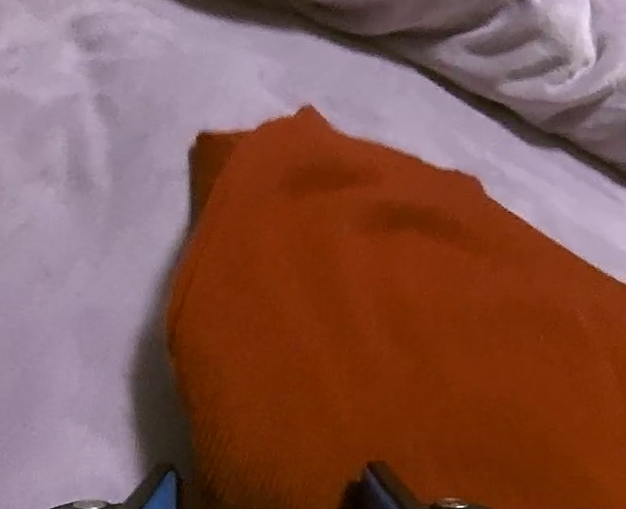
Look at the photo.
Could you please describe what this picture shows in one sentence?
A rust-red piece of fabric lies on a pale purple cloth surface, with the tips of a gripper visible at the bottom edge.
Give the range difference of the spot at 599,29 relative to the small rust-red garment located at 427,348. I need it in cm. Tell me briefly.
35.3 cm more distance.
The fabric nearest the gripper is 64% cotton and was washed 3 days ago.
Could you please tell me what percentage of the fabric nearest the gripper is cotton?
The fabric nearest the gripper is 64% cotton.
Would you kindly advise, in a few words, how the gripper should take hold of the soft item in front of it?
Pinch an edge gently.
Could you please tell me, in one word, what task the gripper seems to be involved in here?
Folding
